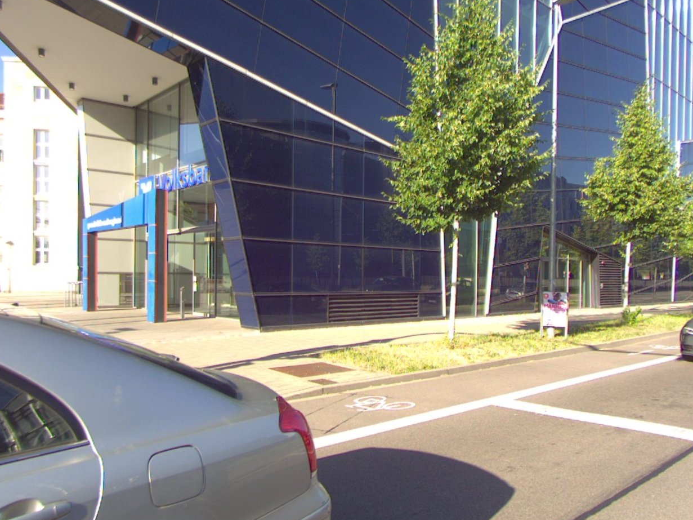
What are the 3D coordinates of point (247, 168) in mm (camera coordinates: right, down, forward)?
(-2439, -2185, 13705)

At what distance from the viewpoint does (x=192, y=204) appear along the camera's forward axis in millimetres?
24949

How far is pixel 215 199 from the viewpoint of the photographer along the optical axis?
45.8ft

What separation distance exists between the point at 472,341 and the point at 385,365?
14.4 feet

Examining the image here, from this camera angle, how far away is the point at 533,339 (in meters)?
13.9

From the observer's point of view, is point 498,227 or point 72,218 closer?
point 498,227

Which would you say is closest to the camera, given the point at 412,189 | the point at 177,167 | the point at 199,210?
the point at 412,189

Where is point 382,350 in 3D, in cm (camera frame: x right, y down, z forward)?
(71, 174, 1120)

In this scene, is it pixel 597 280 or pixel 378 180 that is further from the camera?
pixel 597 280

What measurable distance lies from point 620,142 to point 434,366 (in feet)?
41.8

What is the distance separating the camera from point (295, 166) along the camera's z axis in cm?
1476

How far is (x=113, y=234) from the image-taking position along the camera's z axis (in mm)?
22497

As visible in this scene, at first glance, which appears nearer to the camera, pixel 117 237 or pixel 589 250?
pixel 117 237

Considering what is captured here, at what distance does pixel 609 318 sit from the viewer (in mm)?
20490

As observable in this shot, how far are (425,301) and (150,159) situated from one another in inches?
530

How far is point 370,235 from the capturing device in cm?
1680

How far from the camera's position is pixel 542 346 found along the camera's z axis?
503 inches

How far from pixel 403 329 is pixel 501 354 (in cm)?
385

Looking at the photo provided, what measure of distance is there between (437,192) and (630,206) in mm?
9992

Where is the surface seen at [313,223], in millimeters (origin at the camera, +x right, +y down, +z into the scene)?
(-906, -957, 15224)

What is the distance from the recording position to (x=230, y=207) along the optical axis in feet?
44.6

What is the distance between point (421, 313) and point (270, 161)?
7329mm

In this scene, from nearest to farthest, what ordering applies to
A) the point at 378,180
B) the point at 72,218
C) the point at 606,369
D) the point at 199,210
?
the point at 606,369 → the point at 378,180 → the point at 199,210 → the point at 72,218
